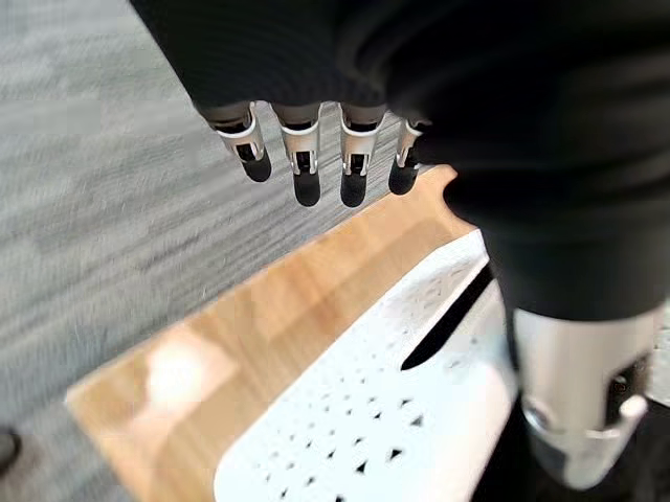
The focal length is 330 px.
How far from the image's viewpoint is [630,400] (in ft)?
0.195

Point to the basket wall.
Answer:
(398, 419)

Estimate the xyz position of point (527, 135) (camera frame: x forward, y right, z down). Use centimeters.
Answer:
(4.2, 2.4, -1.8)

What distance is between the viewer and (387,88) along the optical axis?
0.060 metres

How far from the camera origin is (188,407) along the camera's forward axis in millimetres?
152

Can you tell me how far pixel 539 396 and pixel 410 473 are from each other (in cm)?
3.3

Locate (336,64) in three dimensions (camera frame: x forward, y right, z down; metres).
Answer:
(0.062, -0.001, -0.039)

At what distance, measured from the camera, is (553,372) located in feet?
0.207

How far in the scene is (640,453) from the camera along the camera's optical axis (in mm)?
93

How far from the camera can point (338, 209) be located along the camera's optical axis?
0.725m

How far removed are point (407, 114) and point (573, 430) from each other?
0.072 metres

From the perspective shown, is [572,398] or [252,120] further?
[252,120]

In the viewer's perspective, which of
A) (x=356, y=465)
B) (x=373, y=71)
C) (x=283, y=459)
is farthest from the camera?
(x=283, y=459)

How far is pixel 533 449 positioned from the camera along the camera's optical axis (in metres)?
0.074

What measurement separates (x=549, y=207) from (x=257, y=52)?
59mm

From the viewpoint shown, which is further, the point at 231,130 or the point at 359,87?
the point at 231,130

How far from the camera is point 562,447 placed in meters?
0.068

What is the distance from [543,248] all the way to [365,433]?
0.076 meters
